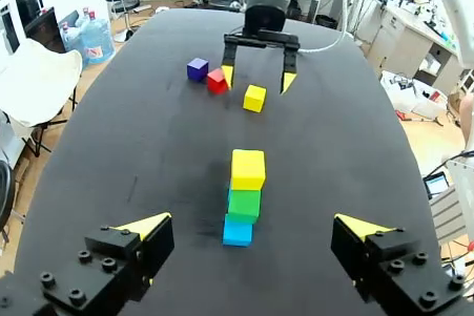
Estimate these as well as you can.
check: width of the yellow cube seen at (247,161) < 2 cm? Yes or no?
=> no
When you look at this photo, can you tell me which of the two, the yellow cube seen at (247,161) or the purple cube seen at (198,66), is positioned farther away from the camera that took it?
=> purple cube
